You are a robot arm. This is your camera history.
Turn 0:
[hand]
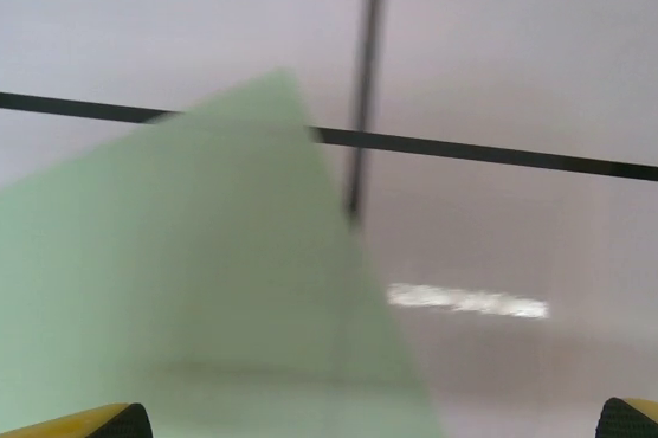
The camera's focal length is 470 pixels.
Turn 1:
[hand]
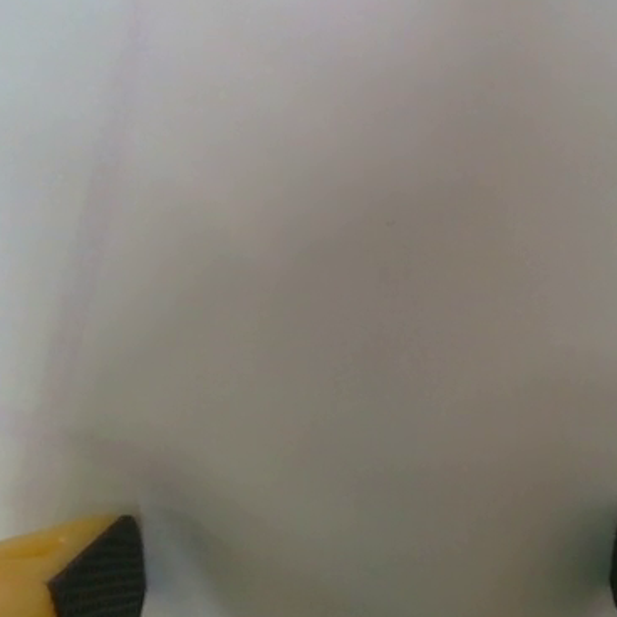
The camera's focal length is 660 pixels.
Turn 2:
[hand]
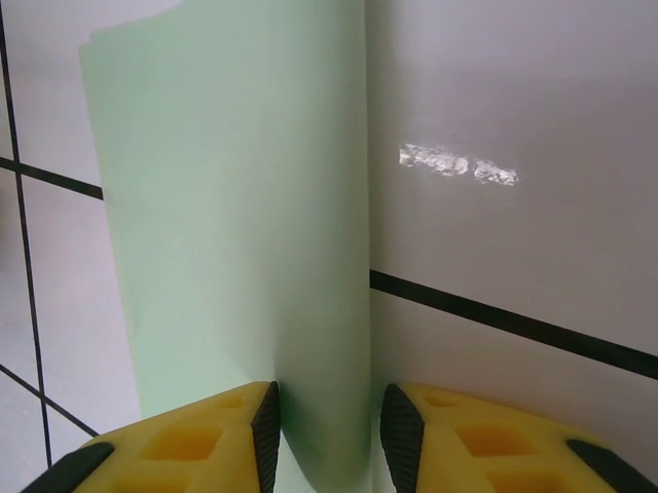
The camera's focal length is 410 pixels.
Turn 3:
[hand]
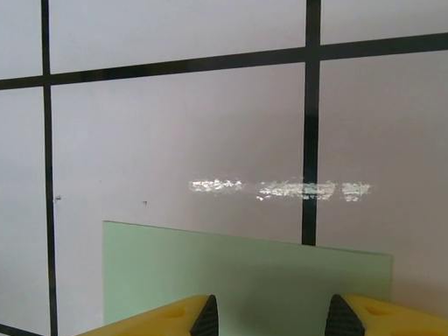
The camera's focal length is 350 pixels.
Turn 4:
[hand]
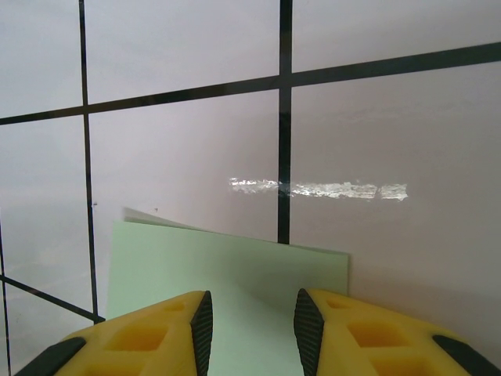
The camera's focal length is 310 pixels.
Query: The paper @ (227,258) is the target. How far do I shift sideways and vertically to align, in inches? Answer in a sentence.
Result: The sideways and vertical offset from the gripper's axis to the paper @ (227,258) is 0.4 in left and 0.2 in up.
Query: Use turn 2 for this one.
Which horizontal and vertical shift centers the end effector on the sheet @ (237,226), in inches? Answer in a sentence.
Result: To line the gripper up with the sheet @ (237,226), it should move 1.0 in left and 1.3 in up.
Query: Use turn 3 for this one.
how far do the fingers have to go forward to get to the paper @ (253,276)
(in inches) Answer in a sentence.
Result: Depth-wise, along the approach, the paper @ (253,276) lies in front of the fingers by 0.4 in.
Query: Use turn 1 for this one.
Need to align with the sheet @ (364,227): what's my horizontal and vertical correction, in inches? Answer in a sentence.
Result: In the wrist camera view, aligning the jaws with the sheet @ (364,227) takes a move of 0.1 in left and 1.7 in up.
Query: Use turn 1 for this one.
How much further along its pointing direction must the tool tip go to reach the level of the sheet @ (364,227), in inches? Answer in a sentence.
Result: Along where the gripper points, the separation between its tips and the sheet @ (364,227) is 0.4 in.
